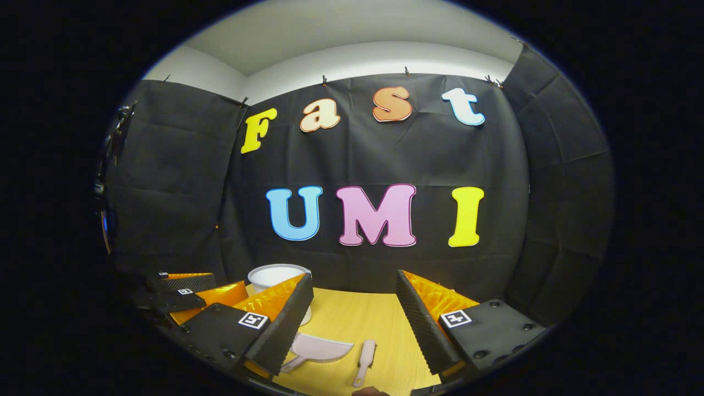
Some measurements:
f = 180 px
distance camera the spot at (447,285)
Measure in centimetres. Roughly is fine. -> Roughly 55cm
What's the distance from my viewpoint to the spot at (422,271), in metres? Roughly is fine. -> Roughly 0.57m
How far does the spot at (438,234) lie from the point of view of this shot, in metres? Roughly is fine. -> Roughly 0.55m
